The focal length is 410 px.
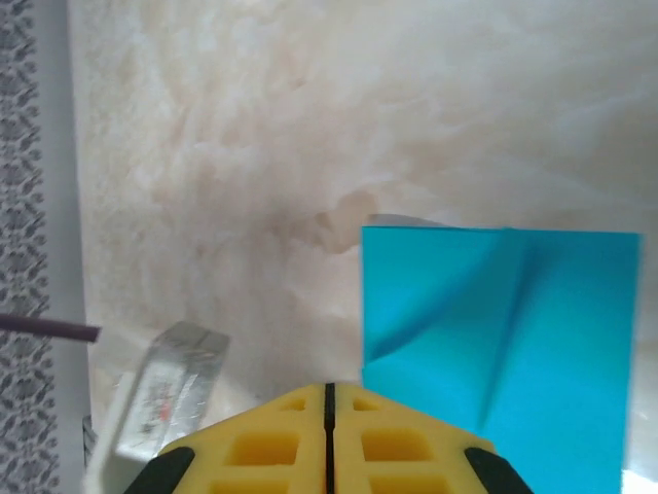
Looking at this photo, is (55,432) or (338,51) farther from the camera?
(55,432)

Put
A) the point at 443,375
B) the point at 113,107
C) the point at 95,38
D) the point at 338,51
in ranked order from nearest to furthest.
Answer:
1. the point at 443,375
2. the point at 338,51
3. the point at 113,107
4. the point at 95,38

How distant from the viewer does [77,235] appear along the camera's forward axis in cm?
59.1

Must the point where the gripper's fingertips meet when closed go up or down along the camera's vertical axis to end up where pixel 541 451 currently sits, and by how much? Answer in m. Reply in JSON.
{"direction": "down", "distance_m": 0.027}

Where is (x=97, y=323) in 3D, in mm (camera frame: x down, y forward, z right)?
(94, 520, -301)

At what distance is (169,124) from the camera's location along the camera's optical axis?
319mm

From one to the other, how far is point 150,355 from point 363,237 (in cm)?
9.4

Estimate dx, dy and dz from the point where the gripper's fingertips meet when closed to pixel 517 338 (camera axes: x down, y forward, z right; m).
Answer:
(-0.008, 0.036, 0.060)

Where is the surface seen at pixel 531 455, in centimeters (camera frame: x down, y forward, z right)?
(6.5, 12.8, 6.5)

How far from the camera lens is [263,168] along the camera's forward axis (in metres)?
0.227

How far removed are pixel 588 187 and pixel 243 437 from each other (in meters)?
0.110

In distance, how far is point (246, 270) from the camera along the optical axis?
246 mm

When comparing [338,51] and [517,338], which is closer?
[517,338]

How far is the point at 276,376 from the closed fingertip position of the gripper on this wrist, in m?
0.144

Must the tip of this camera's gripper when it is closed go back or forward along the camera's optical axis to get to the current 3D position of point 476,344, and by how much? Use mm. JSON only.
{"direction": "forward", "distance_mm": 46}

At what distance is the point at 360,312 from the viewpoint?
0.587ft

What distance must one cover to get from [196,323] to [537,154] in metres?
0.256

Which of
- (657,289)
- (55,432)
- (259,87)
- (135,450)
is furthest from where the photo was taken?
(55,432)

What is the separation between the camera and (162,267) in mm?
344

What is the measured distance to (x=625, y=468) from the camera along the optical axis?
11.0 centimetres

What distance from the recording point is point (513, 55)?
0.125m

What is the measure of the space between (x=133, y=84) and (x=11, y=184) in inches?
11.92

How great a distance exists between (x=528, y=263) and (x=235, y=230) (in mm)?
176

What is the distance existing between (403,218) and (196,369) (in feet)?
0.308

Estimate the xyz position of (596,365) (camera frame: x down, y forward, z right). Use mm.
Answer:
(32, 113, 76)

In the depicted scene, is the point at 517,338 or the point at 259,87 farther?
the point at 259,87

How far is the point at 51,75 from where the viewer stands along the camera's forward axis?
1.844ft
